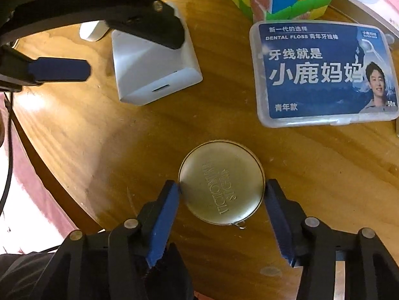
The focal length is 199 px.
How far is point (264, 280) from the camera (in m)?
0.12
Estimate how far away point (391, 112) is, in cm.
8.0
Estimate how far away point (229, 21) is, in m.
0.13
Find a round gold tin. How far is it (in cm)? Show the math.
Position in the image: (221, 181)
Edges: (216, 225), (225, 140)
Span in pixels = sqrt((225 - 216)^2 + (225 - 140)^2) = 85 px
True span: about 5.2 cm
Distance from the camera = focal length * true span / span in pixels = 199 * 5.2 / 85 = 12.2 cm
